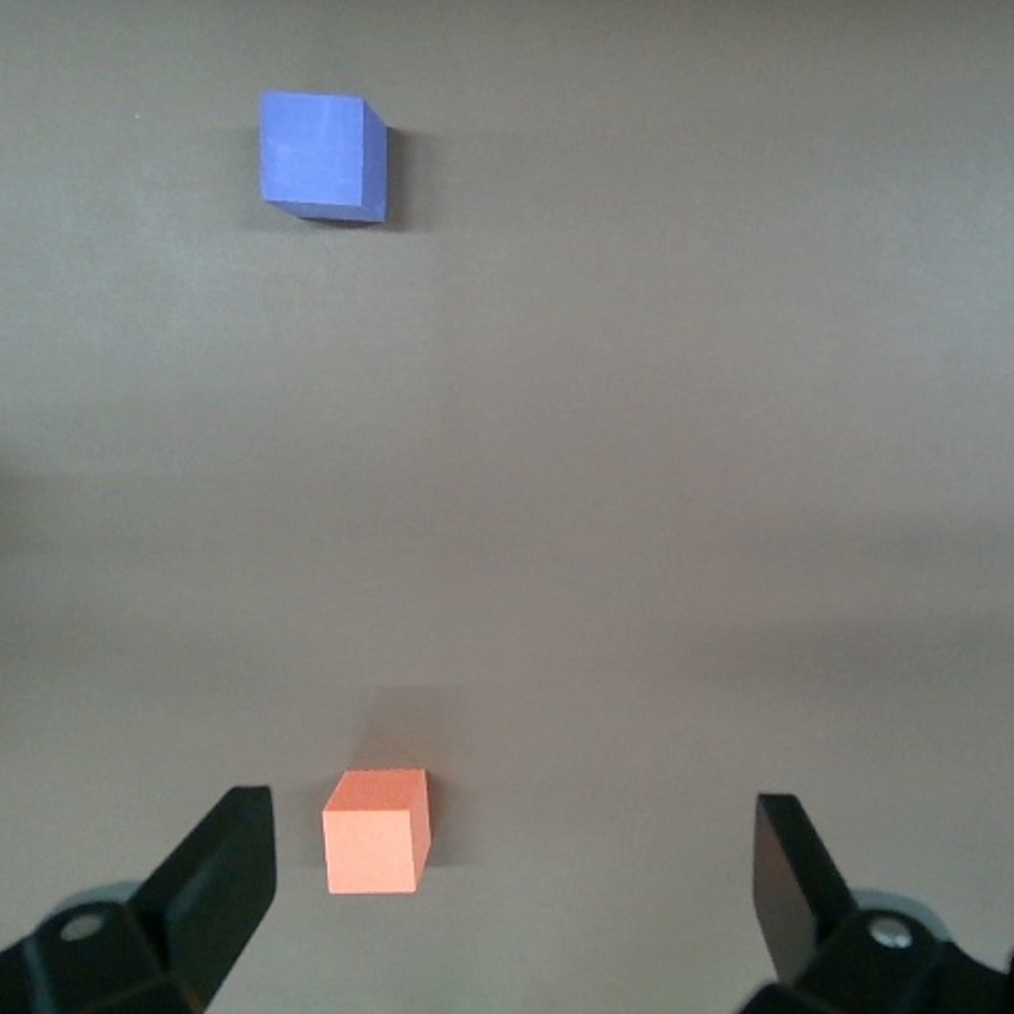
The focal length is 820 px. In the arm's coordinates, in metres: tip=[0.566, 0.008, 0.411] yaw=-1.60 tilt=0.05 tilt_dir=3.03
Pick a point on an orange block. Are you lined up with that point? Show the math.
Orange block: at (374, 829)
Going straight down, the gripper lands at: (556, 500)
Error right in the picture ≈ -0.125 m
Error up in the picture ≈ -0.218 m
Picture right, in the arm's axes = (cos(yaw), sin(yaw)) = (cos(-1.60), sin(-1.60)) = (-0.029, -1.000)
Picture up, in the arm's axes = (-sin(yaw), cos(yaw)) = (1.000, -0.029)
Move = error right × picture right + error up × picture up = -0.125 × (-0.029, -1.000) + (-0.218) × (1.000, -0.029) = (-0.214, 0.131) m
New position = tip + move = (0.566, 0.008) + (-0.214, 0.131) = (0.352, 0.139) m
Distance to move = √((-0.214)² + 0.131²) = 0.251 m
Lined up (within 0.02 m)? 0.251 ≥ 0.02, so no
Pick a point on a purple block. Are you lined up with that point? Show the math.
Purple block: at (324, 159)
Going straight down, the gripper lands at: (556, 500)
Error right in the picture ≈ -0.131 m
Error up in the picture ≈ 0.210 m
Picture right, in the arm's axes = (cos(yaw), sin(yaw)) = (cos(-1.60), sin(-1.60)) = (-0.029, -1.000)
Picture up, in the arm's axes = (-sin(yaw), cos(yaw)) = (1.000, -0.029)
Move = error right × picture right + error up × picture up = -0.131 × (-0.029, -1.000) + 0.210 × (1.000, -0.029) = (0.214, 0.125) m
New position = tip + move = (0.566, 0.008) + (0.214, 0.125) = (0.780, 0.133) m
Distance to move = √(0.214² + 0.125²) = 0.248 m
Lined up (within 0.02 m)? 0.248 ≥ 0.02, so no
